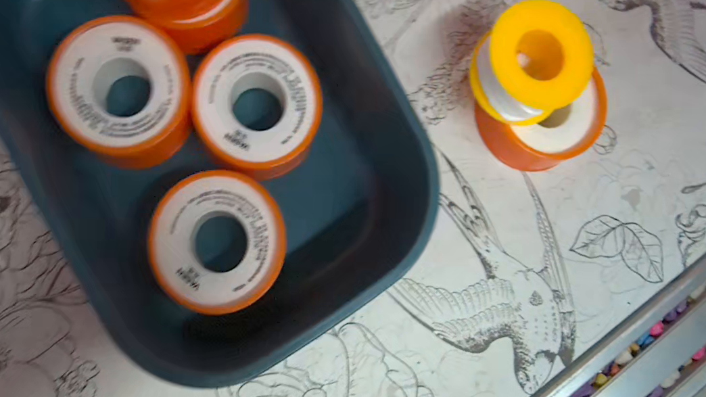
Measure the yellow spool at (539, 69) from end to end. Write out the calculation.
Physical size ≈ 5.6 cm
Opposite edges: (491, 32), (577, 98)
Size in pixels = sqrt((577 - 491)^2 + (98 - 32)^2) = 108 px
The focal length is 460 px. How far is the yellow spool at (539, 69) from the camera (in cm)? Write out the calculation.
Distance from the camera = focal length * physical size / size in pixels = 460 * 5.6 / 108 = 23.9 cm
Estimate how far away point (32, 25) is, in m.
0.257
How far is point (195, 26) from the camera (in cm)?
24.4
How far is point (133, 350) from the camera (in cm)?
19.1
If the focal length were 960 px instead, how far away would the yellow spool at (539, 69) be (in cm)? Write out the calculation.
Distance from the camera = focal length * physical size / size in pixels = 960 * 5.6 / 108 = 49.8 cm
